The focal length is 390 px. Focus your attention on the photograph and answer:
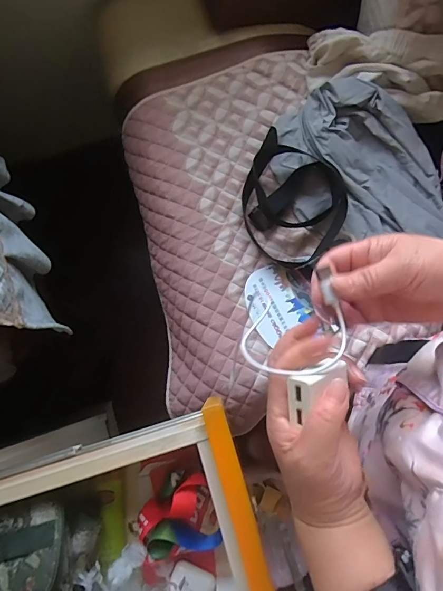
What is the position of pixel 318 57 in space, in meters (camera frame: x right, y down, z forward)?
(0.184, -0.452, 0.746)

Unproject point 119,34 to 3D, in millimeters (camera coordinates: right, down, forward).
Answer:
(-222, -568, 854)

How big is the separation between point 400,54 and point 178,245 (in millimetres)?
535

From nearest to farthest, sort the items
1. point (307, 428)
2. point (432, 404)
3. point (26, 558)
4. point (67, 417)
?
point (307, 428) < point (432, 404) < point (26, 558) < point (67, 417)

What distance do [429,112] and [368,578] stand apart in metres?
0.80

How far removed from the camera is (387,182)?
0.73 meters

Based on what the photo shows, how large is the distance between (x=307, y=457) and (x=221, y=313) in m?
0.47

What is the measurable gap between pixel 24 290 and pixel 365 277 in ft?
1.79

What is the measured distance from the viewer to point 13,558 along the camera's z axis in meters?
0.41

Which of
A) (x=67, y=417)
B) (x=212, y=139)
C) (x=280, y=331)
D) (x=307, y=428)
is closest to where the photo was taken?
(x=307, y=428)

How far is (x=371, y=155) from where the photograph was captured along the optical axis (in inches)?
28.94

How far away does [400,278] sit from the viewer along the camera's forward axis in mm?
277

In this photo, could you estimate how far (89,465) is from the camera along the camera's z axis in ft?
1.40

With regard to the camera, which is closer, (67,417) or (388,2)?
(388,2)

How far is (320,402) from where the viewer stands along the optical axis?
0.850 feet

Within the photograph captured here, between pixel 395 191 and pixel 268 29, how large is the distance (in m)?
0.42

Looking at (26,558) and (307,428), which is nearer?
(307,428)

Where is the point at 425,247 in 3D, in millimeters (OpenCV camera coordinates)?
(145, -34, 280)

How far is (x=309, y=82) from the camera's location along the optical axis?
0.77 meters

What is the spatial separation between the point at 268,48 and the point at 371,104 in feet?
0.85

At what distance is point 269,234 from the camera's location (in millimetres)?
746

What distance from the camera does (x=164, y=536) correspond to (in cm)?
46.3

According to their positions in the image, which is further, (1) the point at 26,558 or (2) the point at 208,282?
(2) the point at 208,282
